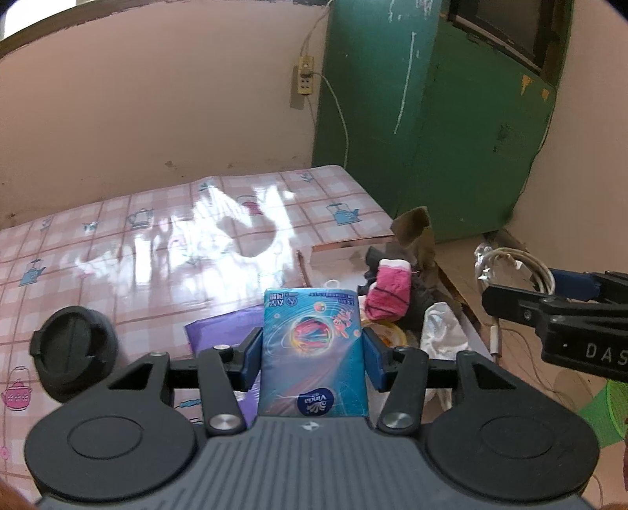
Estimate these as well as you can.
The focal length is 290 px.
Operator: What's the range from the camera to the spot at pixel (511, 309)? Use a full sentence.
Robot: Relative to the camera, the spot at pixel (511, 309) sits at a depth of 13.5 cm.
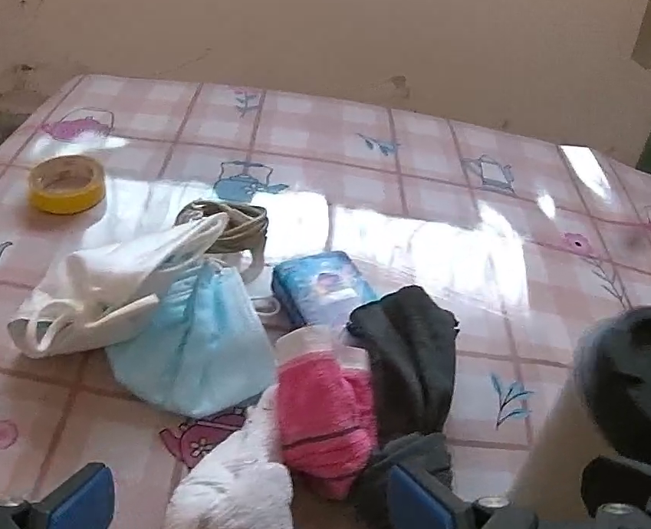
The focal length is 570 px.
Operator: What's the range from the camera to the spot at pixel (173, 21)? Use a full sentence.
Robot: Relative to the camera, the spot at pixel (173, 21) sits at a depth of 108.7 cm.
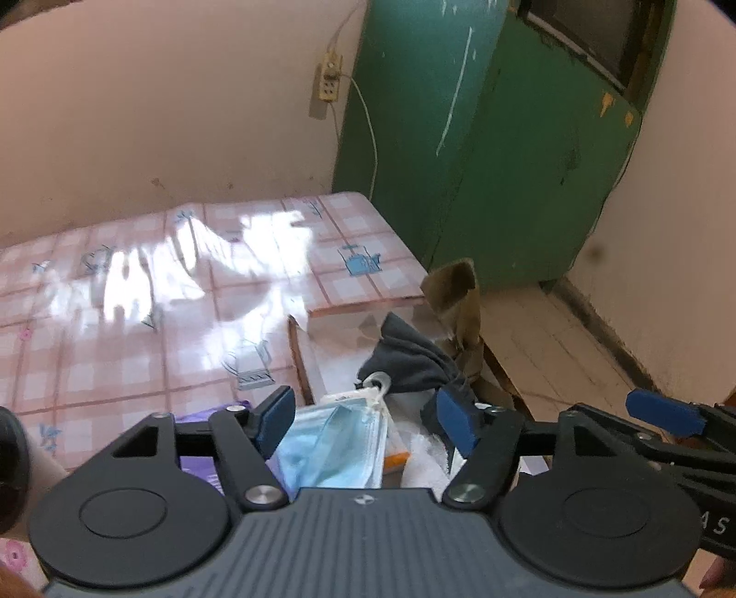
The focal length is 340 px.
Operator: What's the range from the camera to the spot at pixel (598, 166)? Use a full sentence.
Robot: Relative to the camera, the spot at pixel (598, 166) sits at a depth of 82.9 cm.
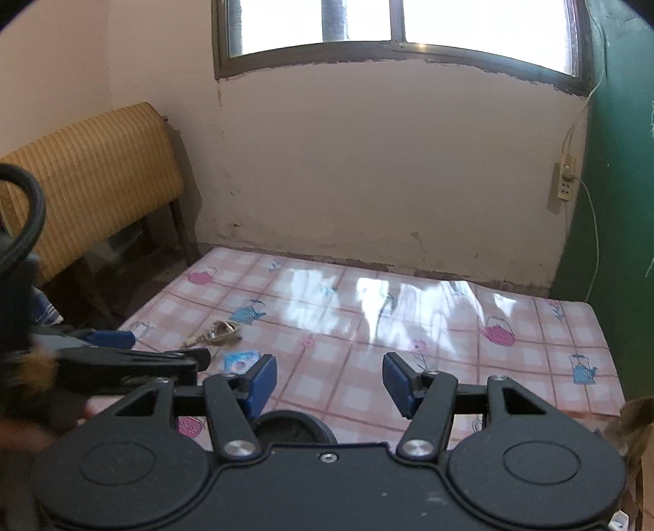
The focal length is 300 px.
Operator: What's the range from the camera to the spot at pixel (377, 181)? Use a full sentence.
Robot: Relative to the camera, the spot at pixel (377, 181) sits at a depth of 108.8 cm.
